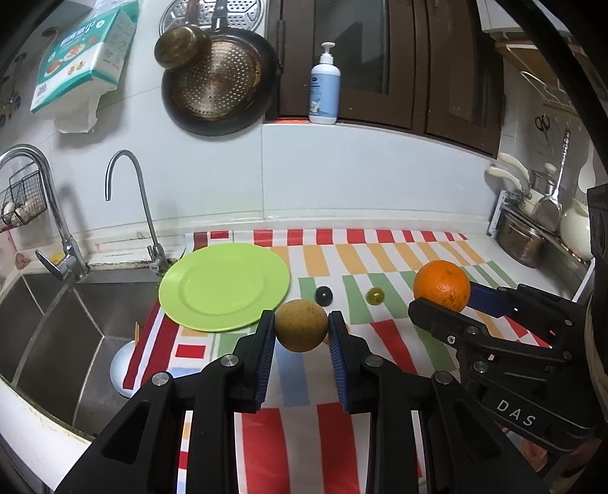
**For a time-of-flight sensor at the lens, would the round brown fruit located at 301,325 or the soap bottle located at 325,91 return its echo later? Answer the round brown fruit located at 301,325 or the soap bottle located at 325,91.**
the soap bottle

**A laser rangefinder at the camera fires one pulse that strikes both the round brown fruit located at 301,325 and the soap bottle located at 325,91. Does the reflection off the round brown fruit located at 301,325 come back earlier?**
yes

